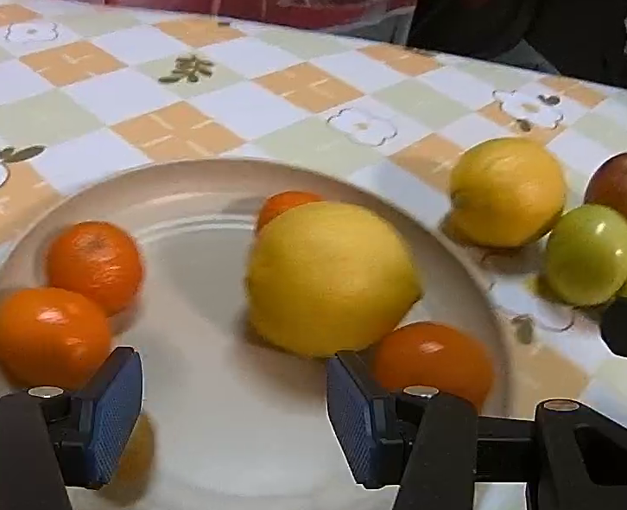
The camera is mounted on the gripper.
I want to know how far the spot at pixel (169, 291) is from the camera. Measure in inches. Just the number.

9.9

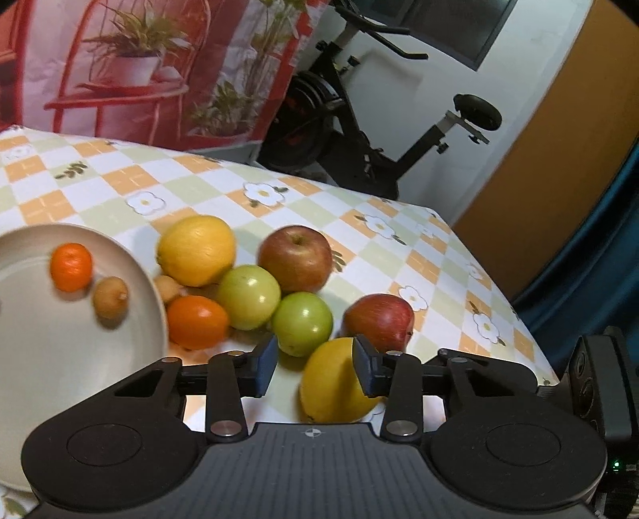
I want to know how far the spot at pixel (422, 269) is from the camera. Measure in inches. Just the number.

15.9

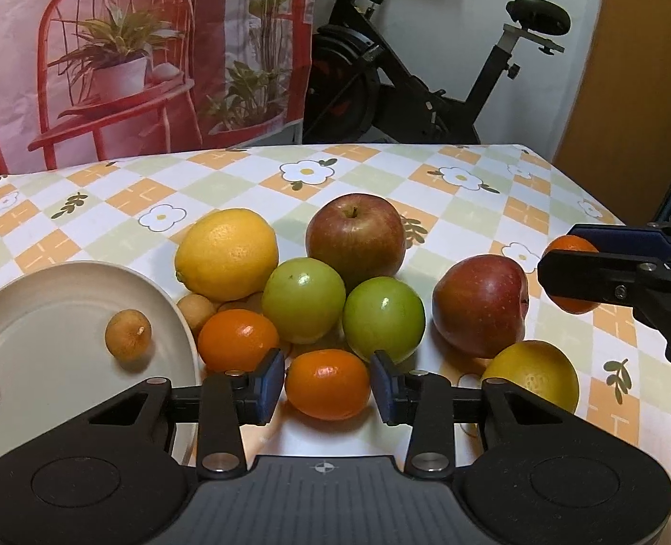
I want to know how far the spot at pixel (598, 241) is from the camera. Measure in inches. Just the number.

5.3

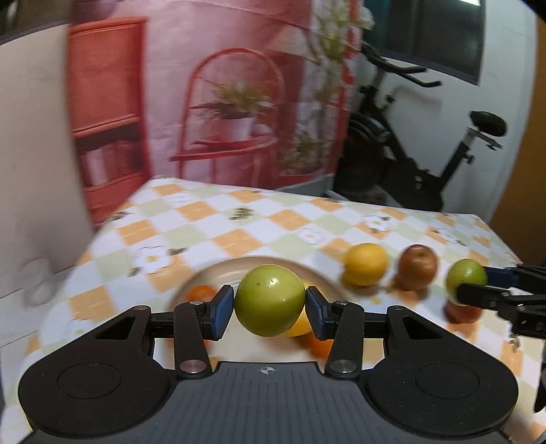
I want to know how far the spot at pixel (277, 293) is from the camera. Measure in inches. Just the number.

5.3

